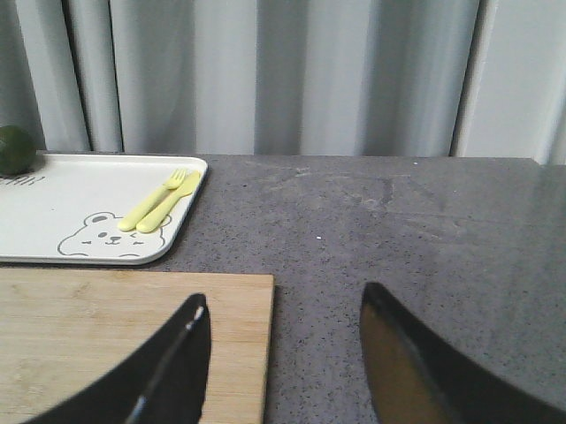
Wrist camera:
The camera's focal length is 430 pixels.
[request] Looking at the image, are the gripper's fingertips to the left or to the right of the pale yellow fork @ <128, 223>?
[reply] right
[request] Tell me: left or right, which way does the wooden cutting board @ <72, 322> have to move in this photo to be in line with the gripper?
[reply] right
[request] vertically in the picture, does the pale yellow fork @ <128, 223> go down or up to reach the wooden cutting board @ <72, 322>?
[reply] down
